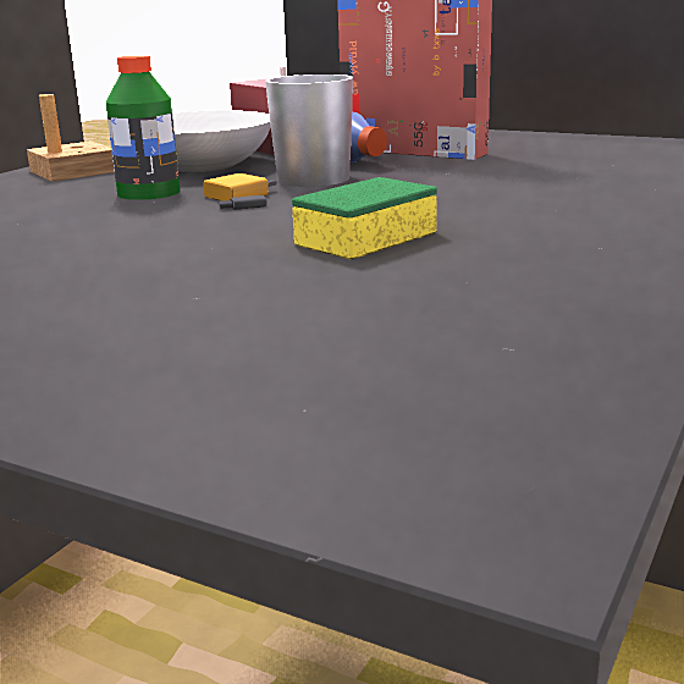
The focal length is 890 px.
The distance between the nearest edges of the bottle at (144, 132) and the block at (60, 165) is 94 mm.
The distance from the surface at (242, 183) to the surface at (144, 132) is 102 mm.
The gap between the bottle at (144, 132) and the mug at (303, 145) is 92 mm.
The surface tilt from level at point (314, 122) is 86 degrees.
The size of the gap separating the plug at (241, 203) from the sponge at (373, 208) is 112 mm.
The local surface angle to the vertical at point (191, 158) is 44 degrees.
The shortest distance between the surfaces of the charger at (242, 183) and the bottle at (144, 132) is 34 mm.
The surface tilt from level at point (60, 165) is 90 degrees.
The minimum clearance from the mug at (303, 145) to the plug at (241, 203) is 72 mm.
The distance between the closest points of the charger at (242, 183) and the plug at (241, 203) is 8 mm.
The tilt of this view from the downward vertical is 68 degrees.
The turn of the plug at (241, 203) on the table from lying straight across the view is 16 degrees.
